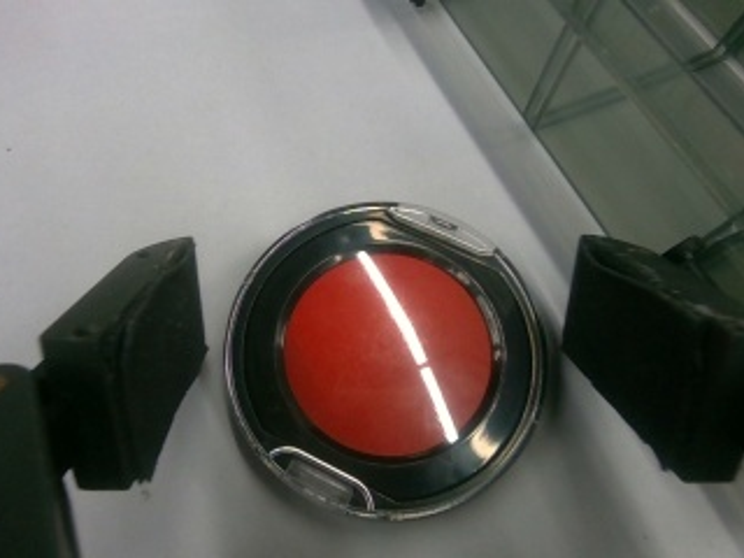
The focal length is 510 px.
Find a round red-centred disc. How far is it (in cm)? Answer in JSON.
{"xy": [387, 345], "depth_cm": 9.0}
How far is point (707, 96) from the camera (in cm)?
13.0
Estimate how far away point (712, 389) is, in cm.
6.4
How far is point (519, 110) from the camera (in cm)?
12.6
